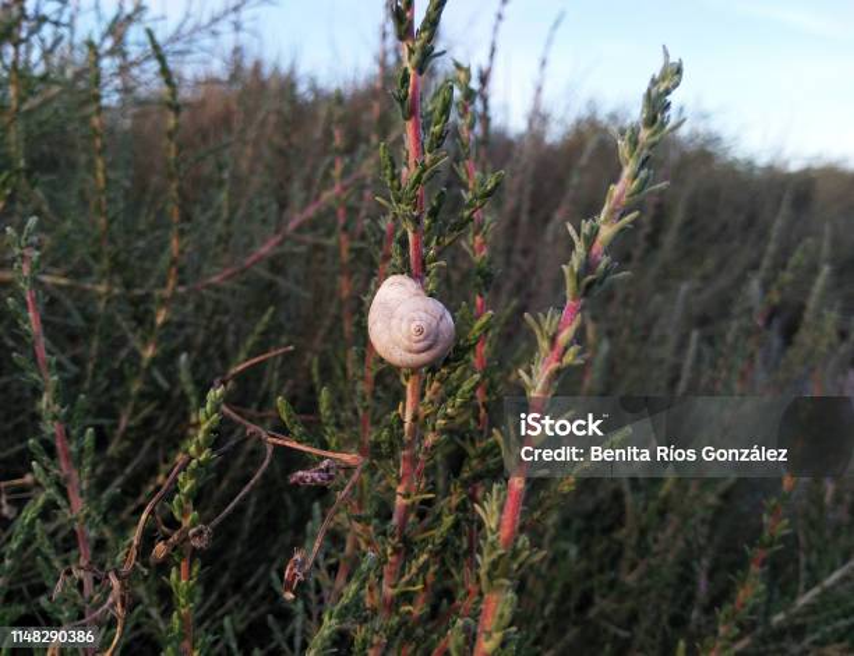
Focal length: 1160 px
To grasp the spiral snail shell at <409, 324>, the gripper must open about 15 millimeters.
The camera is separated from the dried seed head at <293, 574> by 188 millimeters.
